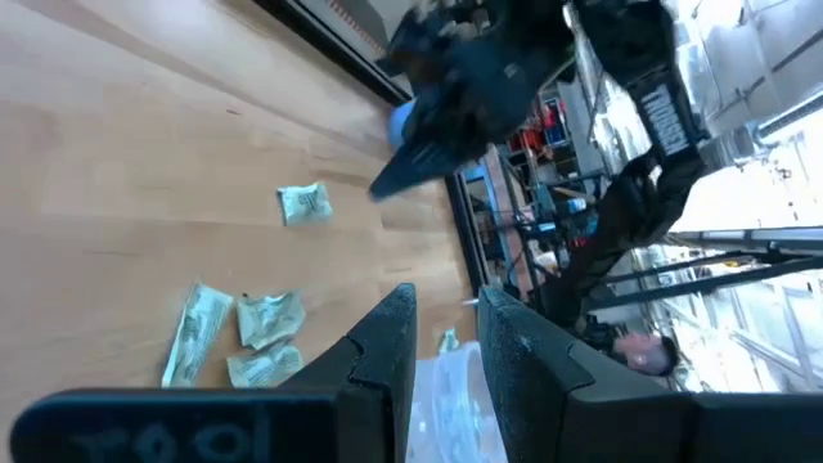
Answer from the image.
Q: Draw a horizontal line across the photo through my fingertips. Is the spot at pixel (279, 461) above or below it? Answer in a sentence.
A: In the photo, the spot at pixel (279, 461) is below the fingertips.
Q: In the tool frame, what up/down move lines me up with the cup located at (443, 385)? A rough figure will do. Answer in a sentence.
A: The up/down move of the end effector in its own frame that lines it up with the cup located at (443, 385) is 15 centimetres down.
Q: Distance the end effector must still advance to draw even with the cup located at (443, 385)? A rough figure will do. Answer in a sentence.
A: Ignoring sideways offset, the cup located at (443, 385) is ahead of the fingertips along the gripper's pointing direction by 15 centimetres.
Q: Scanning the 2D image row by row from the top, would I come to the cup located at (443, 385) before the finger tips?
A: No.
